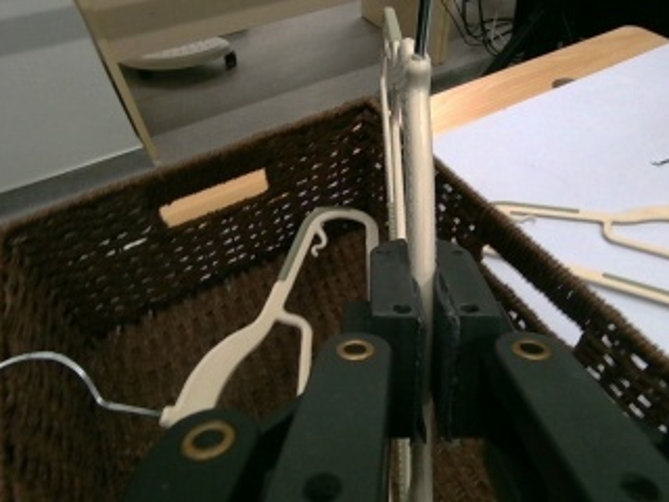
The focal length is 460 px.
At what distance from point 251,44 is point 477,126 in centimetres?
172.7

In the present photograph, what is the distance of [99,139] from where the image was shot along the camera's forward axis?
1346 mm

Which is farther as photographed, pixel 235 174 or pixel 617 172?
pixel 617 172

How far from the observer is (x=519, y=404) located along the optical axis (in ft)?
0.192

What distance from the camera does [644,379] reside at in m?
0.199

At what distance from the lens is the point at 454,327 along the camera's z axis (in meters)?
0.075

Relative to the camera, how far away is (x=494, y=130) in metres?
0.509

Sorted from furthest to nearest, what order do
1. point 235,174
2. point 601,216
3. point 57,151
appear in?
point 57,151, point 601,216, point 235,174

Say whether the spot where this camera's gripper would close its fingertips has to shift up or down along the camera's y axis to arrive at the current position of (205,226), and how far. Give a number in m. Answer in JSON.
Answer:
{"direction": "up", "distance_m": 0.025}

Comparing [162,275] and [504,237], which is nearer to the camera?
[504,237]

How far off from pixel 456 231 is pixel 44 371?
0.829 feet

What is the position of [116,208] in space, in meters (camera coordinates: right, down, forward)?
(-0.139, -0.027, 0.300)

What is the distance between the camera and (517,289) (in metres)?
0.364

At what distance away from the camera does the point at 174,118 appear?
1.639 metres

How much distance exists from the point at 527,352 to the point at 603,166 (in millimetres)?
480

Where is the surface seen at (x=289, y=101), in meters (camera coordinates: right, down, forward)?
(-0.162, -0.549, 1.680)

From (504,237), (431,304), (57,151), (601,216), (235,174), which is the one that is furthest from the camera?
(57,151)

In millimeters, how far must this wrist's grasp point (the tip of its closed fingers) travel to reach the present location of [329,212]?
277

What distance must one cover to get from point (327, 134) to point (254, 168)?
61 mm

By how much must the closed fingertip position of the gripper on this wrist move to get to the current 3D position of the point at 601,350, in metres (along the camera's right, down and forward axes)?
(0.116, 0.043, 0.105)

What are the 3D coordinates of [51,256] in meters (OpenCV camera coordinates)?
(-0.177, 0.003, 0.297)

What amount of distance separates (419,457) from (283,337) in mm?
269

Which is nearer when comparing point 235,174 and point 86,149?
point 235,174

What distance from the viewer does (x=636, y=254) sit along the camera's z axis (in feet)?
1.253

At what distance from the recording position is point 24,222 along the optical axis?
0.909 ft

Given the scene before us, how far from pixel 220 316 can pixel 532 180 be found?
329 millimetres

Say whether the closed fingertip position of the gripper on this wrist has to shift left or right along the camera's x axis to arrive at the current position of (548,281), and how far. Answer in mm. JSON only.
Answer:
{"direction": "right", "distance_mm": 96}
